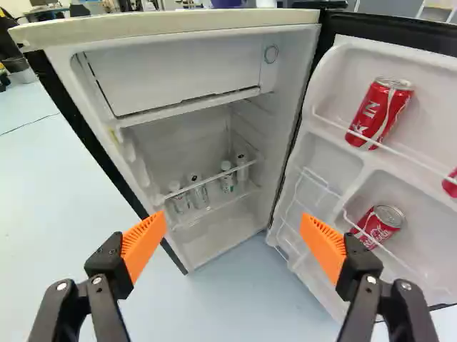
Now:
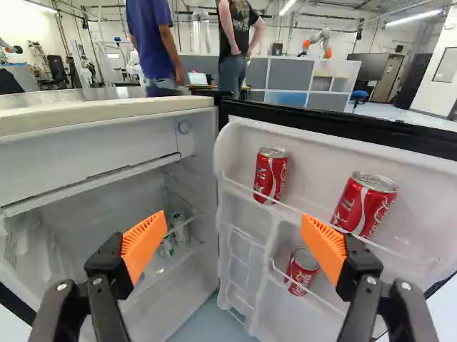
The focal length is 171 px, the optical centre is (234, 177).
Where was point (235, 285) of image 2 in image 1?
[289, 227]
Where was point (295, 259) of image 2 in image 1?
[375, 214]
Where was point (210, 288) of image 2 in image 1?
[259, 226]
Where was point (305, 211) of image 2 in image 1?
[411, 164]
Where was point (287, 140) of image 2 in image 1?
[415, 69]
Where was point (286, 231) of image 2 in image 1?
[373, 183]
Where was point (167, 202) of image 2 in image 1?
[230, 143]
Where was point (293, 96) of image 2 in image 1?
hidden
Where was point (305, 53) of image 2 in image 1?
out of view
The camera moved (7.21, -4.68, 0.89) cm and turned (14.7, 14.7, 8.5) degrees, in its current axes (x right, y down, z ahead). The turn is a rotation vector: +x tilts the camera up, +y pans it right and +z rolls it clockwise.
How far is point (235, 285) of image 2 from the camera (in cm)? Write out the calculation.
Match in image 1: (289, 227)
Lens distortion: small
Corrected for the turn = (289, 227) rotated by (-14.7, -14.7, -8.5) degrees = (257, 269)
Disparity in x = 257 - 235 = 22 px
Pixels from centre = 257 - 234 = 23 px
Depth = (focal length * move right - pixels from centre * move ahead) / disparity = (171 * 7.21 - 23 * 0.89) / 22 = (1232.91 - 20.47) / 22 = 1212.44 / 22 = 55.1 cm
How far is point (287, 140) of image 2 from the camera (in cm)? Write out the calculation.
Match in image 1: (415, 69)
Lens distortion: too large to triangulate
Depth by eye: about 32.0 cm
